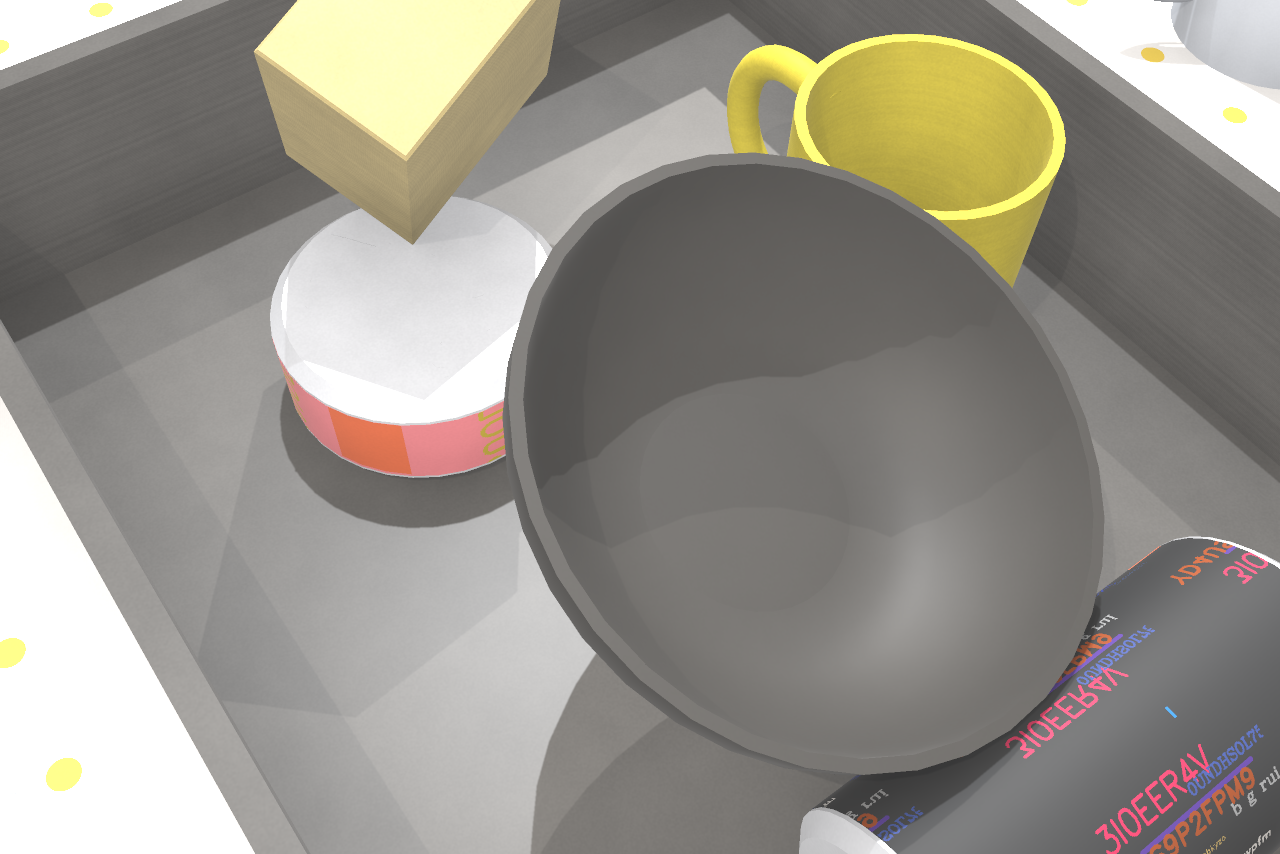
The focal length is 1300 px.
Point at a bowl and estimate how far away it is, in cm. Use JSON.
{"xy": [802, 466], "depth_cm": 32.0}
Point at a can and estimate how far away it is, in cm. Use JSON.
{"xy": [406, 336], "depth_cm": 36.1}
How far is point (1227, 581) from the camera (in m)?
0.29
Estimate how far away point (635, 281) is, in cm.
30.5
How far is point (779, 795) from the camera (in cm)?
32.5
